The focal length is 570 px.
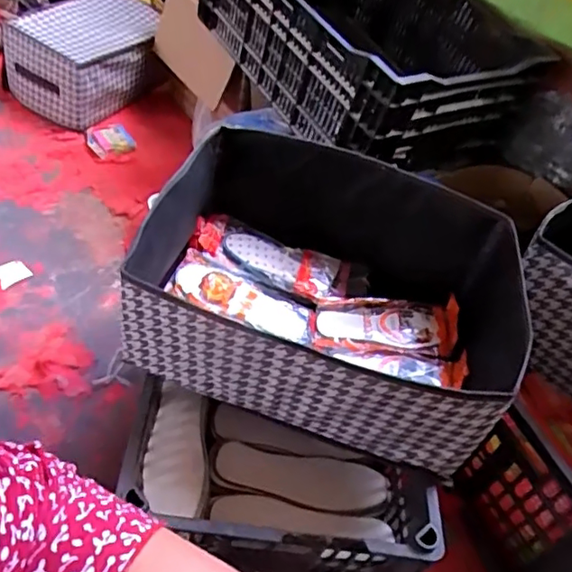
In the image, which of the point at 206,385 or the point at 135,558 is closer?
the point at 135,558

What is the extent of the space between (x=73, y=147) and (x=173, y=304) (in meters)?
1.07

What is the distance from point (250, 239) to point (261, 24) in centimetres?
44.3

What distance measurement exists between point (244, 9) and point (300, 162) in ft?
1.74

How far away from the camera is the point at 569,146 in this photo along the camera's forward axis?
1095 millimetres

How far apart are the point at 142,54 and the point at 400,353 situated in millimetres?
1126

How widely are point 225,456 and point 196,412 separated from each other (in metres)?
0.08

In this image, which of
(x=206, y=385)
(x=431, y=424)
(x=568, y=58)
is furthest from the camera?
(x=568, y=58)

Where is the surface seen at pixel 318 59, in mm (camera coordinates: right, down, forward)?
(53, -379, 962)

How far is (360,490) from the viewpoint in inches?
29.08

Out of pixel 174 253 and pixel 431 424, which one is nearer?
pixel 431 424

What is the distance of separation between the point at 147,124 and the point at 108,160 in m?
0.18

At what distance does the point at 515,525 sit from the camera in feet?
2.71

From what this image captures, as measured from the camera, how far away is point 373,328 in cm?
79.3

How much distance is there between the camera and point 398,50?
129.5 centimetres

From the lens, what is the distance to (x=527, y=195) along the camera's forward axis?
1173mm

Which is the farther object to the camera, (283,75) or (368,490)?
(283,75)

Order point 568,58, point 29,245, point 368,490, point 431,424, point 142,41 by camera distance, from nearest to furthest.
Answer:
point 431,424 → point 368,490 → point 568,58 → point 29,245 → point 142,41

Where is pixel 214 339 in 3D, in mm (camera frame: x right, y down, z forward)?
(-70, 52, 552)

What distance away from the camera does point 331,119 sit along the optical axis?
1066mm

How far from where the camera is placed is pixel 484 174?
1.14 metres

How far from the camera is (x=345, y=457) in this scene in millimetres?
765

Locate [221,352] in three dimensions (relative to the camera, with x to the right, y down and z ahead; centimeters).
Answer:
(-6.5, 6.6, 56.8)
